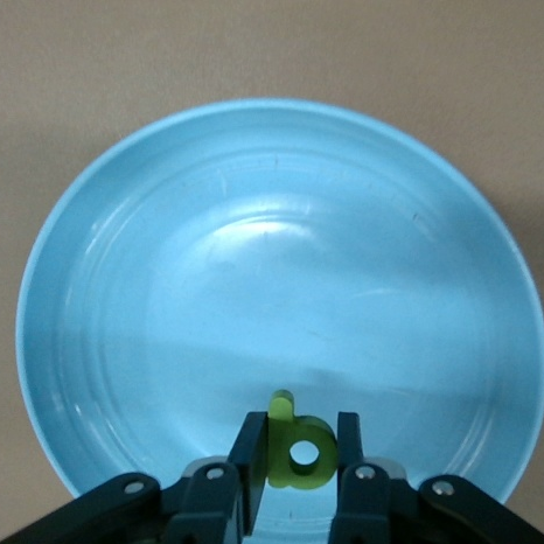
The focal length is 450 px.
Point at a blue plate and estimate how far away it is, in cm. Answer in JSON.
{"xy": [253, 248], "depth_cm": 17.9}
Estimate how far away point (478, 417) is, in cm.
17.9
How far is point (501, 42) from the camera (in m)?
0.161
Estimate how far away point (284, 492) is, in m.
0.200
